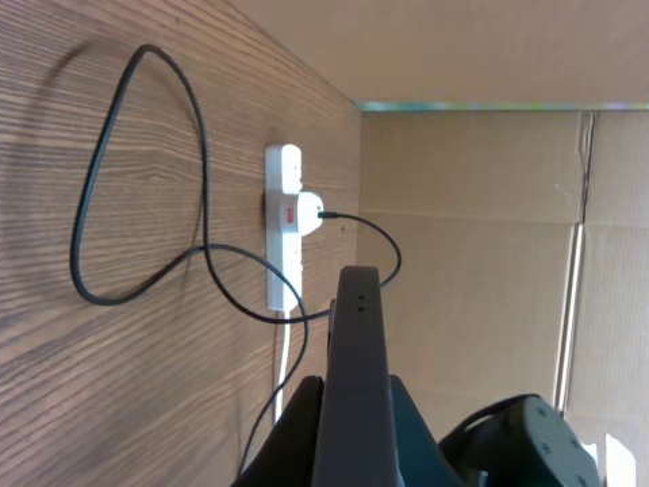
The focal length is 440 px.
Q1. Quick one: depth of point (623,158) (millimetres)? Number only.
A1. 805

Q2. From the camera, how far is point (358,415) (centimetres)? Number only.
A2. 7.2

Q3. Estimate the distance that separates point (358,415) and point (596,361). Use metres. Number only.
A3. 0.965

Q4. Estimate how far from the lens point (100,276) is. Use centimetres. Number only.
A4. 30.5

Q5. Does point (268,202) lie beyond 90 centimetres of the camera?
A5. Nope.

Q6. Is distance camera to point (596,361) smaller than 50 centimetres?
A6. Nope.

